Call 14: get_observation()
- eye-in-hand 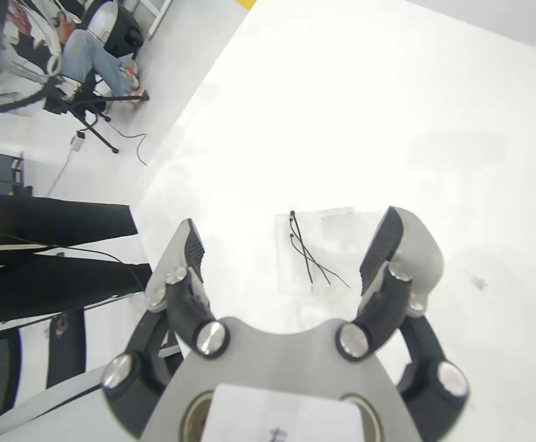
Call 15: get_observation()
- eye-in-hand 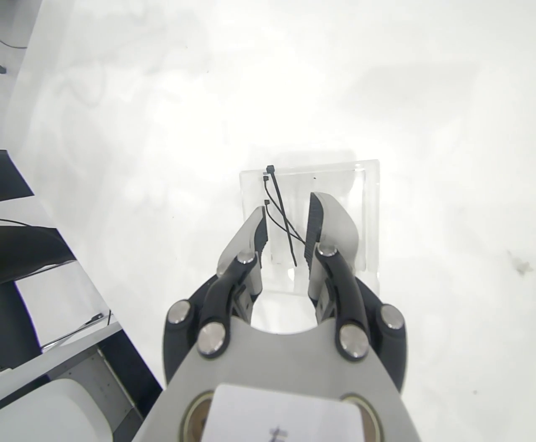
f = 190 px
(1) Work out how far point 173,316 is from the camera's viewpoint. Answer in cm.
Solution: 6.8 cm
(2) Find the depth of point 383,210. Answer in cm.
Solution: 14.9 cm
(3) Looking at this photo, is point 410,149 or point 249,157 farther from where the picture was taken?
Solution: point 249,157
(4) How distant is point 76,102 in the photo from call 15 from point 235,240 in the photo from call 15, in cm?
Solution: 30.6 cm
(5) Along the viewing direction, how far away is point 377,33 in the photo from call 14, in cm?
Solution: 23.4 cm
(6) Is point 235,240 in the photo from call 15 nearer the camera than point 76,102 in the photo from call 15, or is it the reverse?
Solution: point 235,240 in the photo from call 15
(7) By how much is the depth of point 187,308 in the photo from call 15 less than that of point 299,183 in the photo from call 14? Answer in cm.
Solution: 19.0 cm
